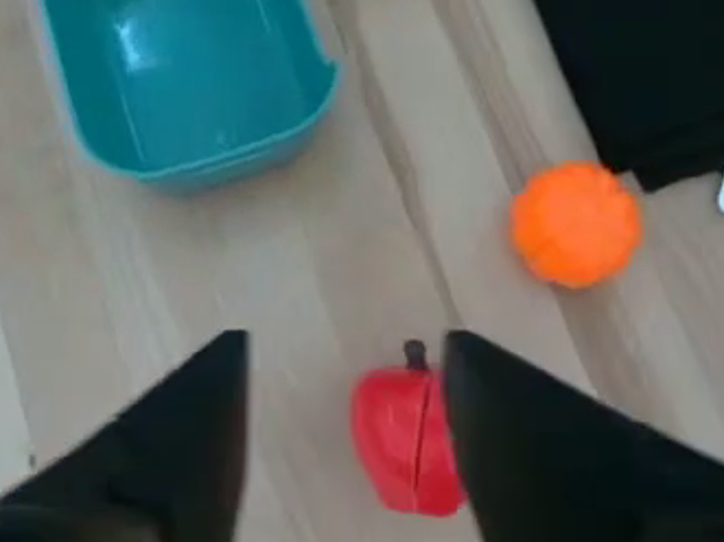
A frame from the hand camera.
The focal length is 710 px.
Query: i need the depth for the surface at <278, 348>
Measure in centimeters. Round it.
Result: 30 cm
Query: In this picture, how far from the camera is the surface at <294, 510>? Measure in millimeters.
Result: 292 mm
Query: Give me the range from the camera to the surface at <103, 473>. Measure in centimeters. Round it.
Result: 6 cm
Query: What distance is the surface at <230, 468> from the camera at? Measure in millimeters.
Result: 87 mm
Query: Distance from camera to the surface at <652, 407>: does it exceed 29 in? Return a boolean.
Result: false
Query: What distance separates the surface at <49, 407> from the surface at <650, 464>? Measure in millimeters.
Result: 277 mm
